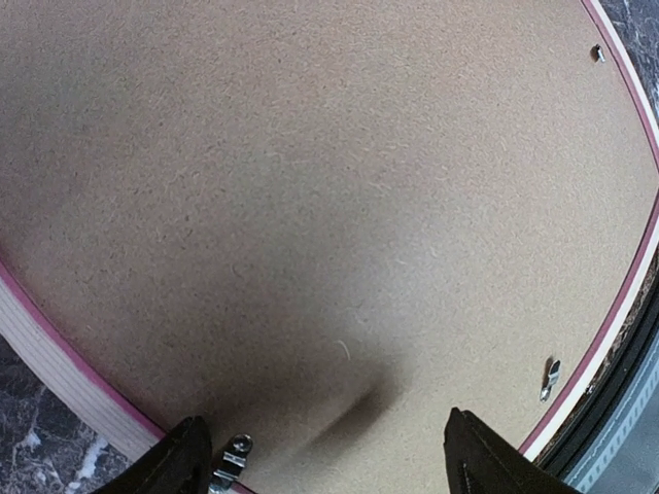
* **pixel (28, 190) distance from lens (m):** 0.077
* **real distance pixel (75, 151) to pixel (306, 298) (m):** 0.080
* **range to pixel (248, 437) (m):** 0.100
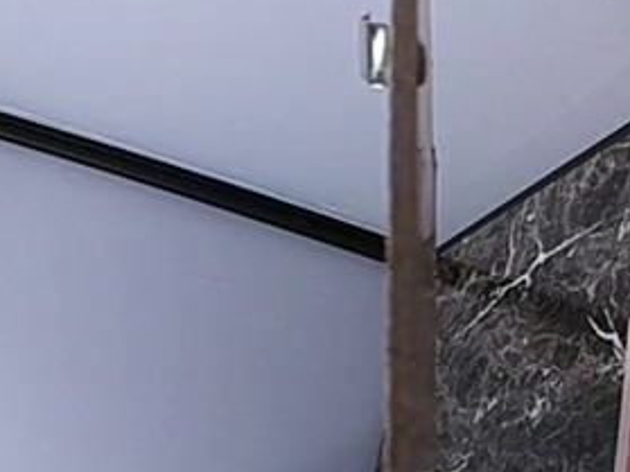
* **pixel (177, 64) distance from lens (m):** 0.822
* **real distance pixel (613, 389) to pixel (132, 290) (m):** 0.684
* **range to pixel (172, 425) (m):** 0.988
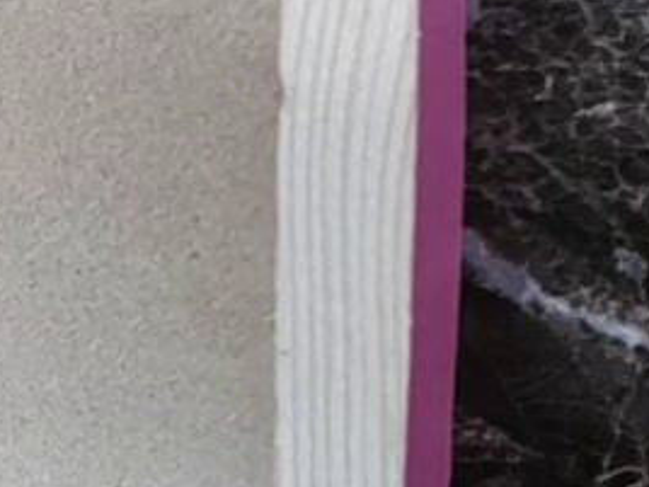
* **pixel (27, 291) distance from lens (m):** 0.109
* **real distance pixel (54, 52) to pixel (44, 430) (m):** 0.052
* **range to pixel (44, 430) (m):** 0.109
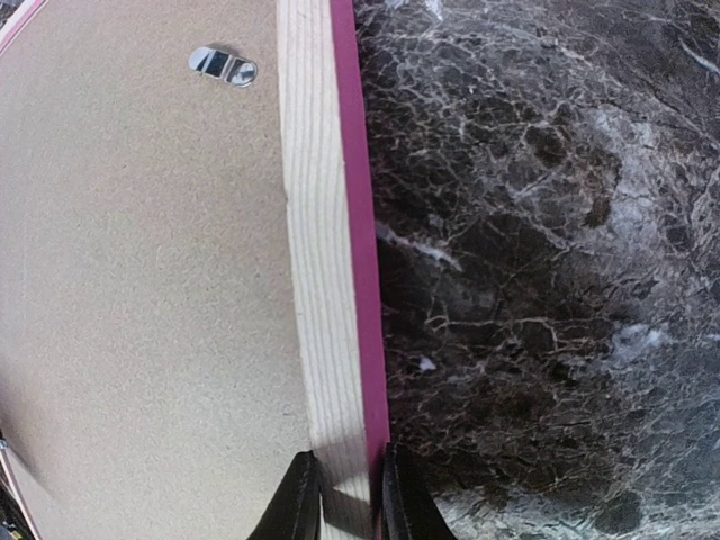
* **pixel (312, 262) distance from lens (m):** 0.085
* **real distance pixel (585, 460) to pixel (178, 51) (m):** 0.172
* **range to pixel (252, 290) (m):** 0.101
